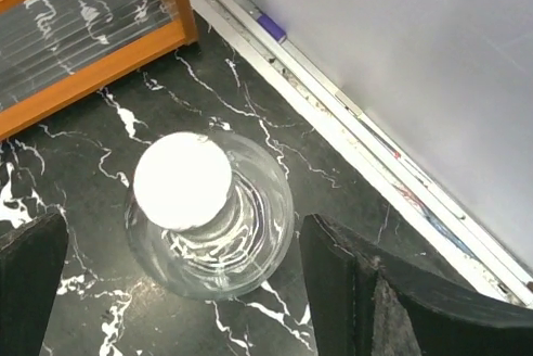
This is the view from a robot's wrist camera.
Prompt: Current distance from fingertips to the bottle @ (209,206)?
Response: approx. 1.0 centimetres

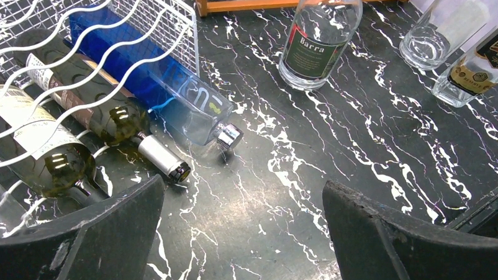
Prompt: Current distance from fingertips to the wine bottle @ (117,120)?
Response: approx. 25.2 centimetres

